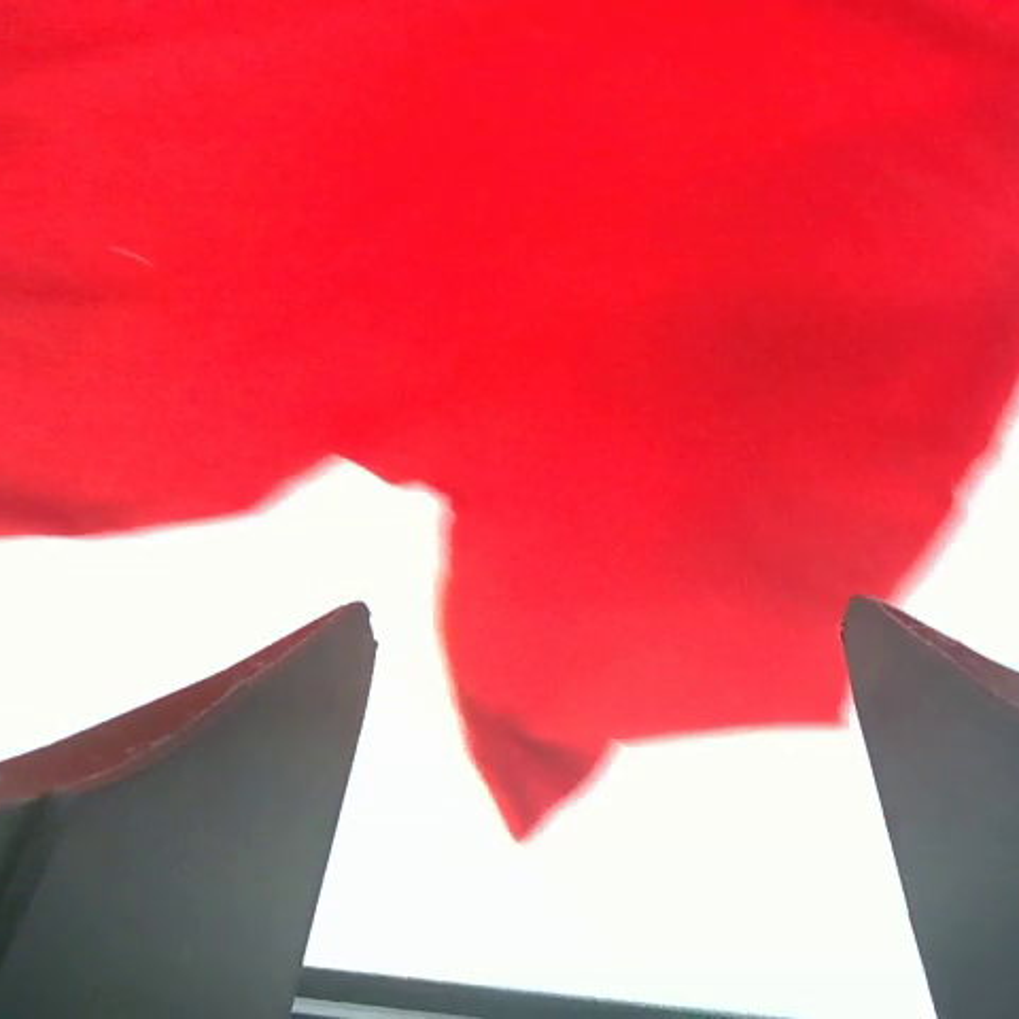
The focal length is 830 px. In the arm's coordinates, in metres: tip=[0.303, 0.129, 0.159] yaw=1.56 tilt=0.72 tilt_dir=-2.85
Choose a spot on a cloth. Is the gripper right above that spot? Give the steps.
Cloth: pixel (693, 287)
Going straight down, the gripper lands at: (719, 488)
Error right in the picture: about -0.010 m
Error up in the picture: about 0.067 m
Picture right, in the arm's axes = (cos(yaw), sin(yaw)) = (cos(1.56), sin(1.56)) = (0.011, 1.000)
Picture up, in the arm's axes = (-sin(yaw), cos(yaw)) = (-1.000, 0.011)
Move = error right * picture right + error up * picture up = -0.010 * (0.011, 1.000) + 0.067 * (-1.000, 0.011) = (-0.067, -0.009) m
New position = tip + move = (0.303, 0.129) + (-0.067, -0.009) = (0.236, 0.120) m
Length of the move = sqrt((-0.067)^2 + (-0.009)^2) = 0.068 m
Lined up (within 0.02 m)? 0.068 >= 0.02, so no
